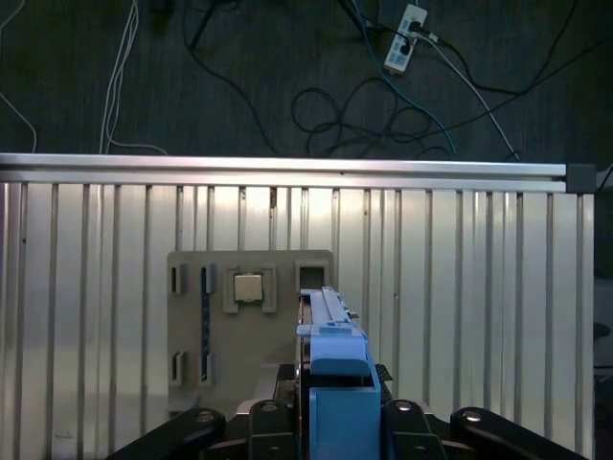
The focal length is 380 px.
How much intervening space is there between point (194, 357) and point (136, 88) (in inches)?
46.94

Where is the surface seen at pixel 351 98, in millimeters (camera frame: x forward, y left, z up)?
(1344, -167, 487)

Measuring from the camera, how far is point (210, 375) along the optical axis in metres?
0.451

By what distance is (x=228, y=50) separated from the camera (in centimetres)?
134.4

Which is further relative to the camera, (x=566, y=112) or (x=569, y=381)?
(x=566, y=112)

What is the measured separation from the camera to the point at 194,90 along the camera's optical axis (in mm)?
1339

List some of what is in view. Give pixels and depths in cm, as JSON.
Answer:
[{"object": "grey holder", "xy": [192, 327], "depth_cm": 47.2}, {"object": "disk", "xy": [330, 368], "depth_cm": 11.9}]

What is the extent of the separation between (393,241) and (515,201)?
6.67 inches

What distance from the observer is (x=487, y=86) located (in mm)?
1354

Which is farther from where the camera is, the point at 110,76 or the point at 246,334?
the point at 110,76

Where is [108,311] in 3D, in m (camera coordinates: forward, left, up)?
(0.478, 0.249, -0.097)

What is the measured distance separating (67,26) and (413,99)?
126.6 centimetres

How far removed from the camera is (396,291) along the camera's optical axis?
0.491 m

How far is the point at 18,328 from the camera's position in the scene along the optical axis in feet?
1.566

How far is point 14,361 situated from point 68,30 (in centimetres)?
134.1

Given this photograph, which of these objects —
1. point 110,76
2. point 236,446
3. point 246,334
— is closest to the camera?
point 236,446

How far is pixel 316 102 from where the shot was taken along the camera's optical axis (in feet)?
4.402

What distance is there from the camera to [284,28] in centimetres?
134.8
